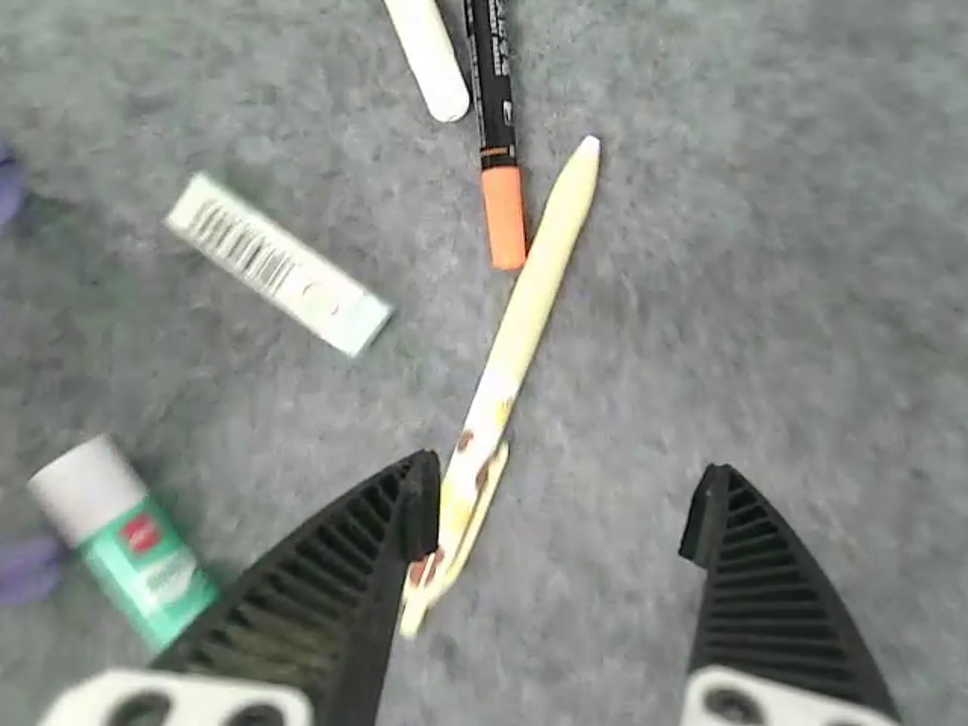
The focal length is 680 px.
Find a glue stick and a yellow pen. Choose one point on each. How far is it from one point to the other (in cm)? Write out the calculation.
Glue stick: at (88, 490), depth ≈ 17.9 cm
Yellow pen: at (478, 457), depth ≈ 18.9 cm
Difference across the image ≈ 10.2 cm
Depth difference = 18.9 − 17.9 = 1.0 cm
Distance = √(difference across the image² + depth difference²) = √(10.2² + 1.0²) = 10.2 cm
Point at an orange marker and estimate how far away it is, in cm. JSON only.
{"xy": [499, 82], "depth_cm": 18.5}
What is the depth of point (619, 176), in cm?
19.4
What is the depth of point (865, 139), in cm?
19.5
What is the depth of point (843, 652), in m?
0.083
